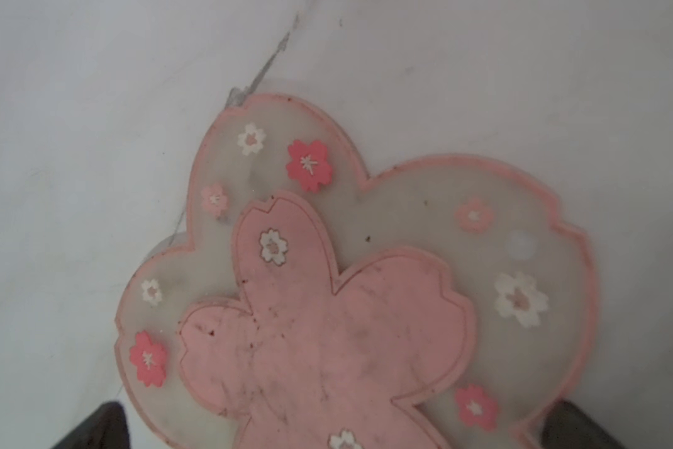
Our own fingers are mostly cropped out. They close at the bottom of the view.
* **the translucent pink flower-shaped coaster @ [353, 344] depth from viewpoint (m):** 0.117
* **the translucent pink flower-shaped coaster @ [353, 344] lateral position vs fingertips (m):** 0.008 to the right
